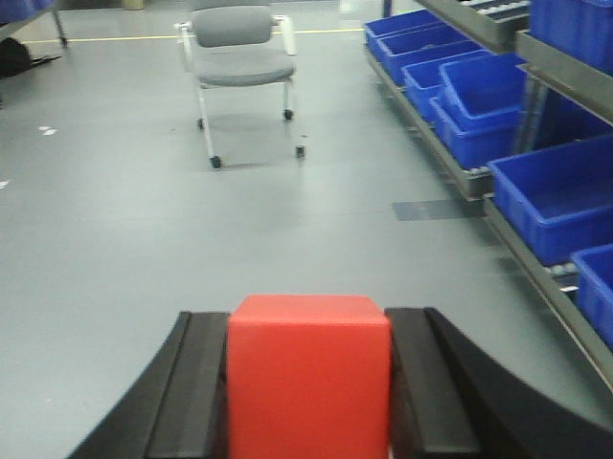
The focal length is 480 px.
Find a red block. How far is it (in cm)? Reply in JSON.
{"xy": [309, 356], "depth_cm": 9.5}
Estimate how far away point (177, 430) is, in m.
0.077
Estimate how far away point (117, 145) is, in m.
2.455
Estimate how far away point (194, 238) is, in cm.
180.2
